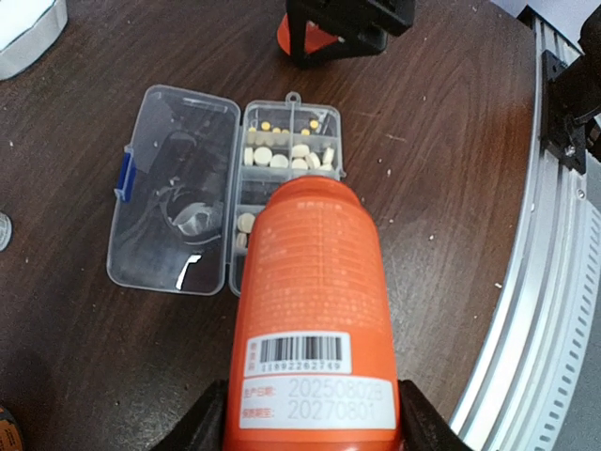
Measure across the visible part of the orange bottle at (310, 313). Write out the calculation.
Actual size ≈ 4.5 cm
Edge pixels: (238, 313), (389, 313)
Size in pixels = 389 − 238 = 151 px
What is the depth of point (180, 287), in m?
0.179
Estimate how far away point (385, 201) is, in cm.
21.2
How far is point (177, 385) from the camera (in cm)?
16.4
